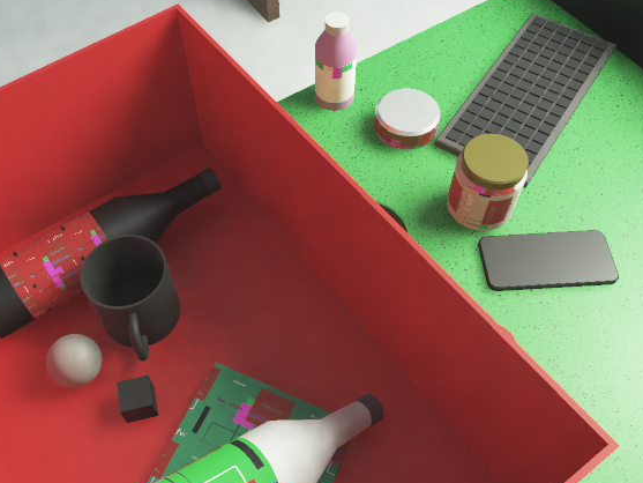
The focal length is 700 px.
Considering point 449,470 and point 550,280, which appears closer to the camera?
point 449,470

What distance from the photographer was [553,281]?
814 mm

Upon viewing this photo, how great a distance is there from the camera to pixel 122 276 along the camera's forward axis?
0.795 meters

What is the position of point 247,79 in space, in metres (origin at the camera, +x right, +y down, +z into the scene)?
(-0.073, -0.161, 0.692)

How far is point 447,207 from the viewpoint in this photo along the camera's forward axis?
2.890ft

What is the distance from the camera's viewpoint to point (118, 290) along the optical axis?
80.2 centimetres

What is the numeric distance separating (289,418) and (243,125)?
0.319m

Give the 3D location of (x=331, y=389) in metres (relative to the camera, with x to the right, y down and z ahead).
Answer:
(0.011, 0.158, 0.743)

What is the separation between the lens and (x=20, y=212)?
0.808 m

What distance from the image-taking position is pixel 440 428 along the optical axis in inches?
28.45

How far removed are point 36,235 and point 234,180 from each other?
10.05 inches

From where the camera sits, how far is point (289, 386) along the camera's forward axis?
745mm

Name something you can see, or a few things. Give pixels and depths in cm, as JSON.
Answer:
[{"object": "block", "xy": [136, 399], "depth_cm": 70.0}, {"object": "jar", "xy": [487, 181], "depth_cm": 78.4}, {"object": "phone", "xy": [547, 260], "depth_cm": 83.0}, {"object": "bottle", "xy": [335, 64], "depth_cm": 89.9}]

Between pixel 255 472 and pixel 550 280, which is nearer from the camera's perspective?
pixel 255 472

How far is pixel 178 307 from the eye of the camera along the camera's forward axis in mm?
779

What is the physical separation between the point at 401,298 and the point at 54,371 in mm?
359

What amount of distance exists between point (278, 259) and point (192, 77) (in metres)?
0.240

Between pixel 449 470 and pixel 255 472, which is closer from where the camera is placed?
pixel 255 472
